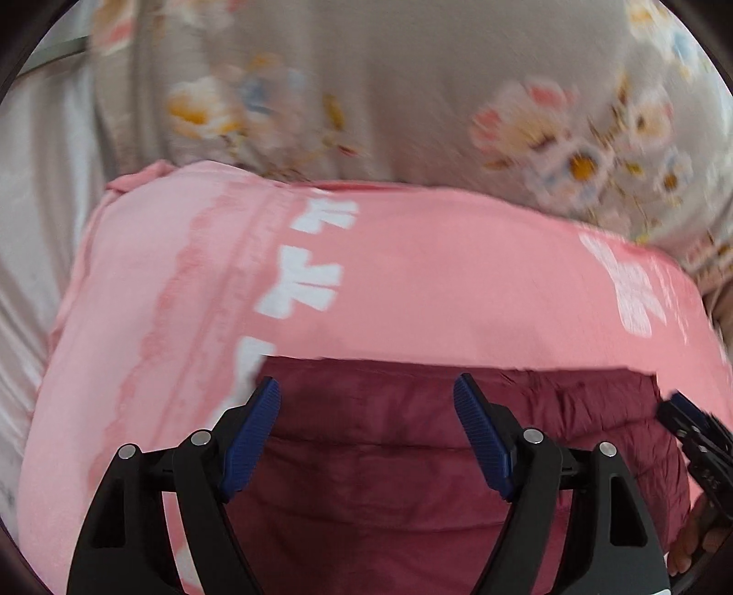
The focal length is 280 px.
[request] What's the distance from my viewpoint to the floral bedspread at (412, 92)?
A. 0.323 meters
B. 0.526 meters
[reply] A
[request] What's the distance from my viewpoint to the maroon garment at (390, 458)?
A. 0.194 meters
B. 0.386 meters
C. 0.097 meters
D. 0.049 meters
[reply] A
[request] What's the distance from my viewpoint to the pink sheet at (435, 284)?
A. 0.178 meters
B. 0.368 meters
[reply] B
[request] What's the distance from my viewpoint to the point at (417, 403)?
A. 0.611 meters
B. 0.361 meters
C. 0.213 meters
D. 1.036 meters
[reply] C
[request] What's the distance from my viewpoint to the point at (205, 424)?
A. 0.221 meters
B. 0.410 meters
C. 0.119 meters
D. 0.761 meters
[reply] A
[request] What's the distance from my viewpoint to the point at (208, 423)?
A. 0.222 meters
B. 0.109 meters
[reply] A
